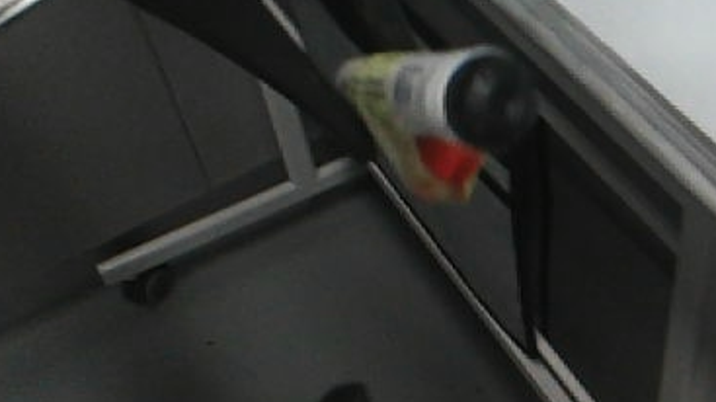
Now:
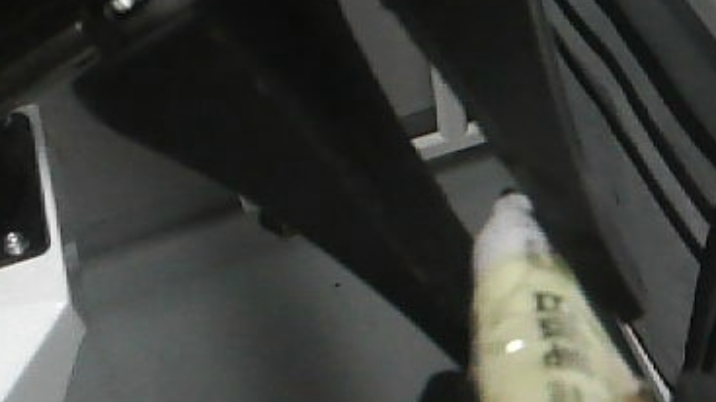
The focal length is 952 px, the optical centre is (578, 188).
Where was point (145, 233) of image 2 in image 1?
[2, 327]
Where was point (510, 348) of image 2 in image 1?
moved
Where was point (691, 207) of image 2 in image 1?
[492, 161]
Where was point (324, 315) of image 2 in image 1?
[199, 374]
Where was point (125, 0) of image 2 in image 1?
moved
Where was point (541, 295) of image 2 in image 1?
moved
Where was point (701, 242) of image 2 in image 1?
[505, 190]
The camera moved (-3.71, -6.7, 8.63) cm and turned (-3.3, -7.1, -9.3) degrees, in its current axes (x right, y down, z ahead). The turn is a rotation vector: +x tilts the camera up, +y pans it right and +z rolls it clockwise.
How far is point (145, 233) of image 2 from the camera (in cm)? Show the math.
Same point in image 1: (2, 327)
Lens distortion: too large to triangulate
Depth by eye ≈ 134.6 cm
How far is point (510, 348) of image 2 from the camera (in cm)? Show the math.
Same point in image 1: it moved, so can't triangulate
Depth by eye ≈ 11.0 cm
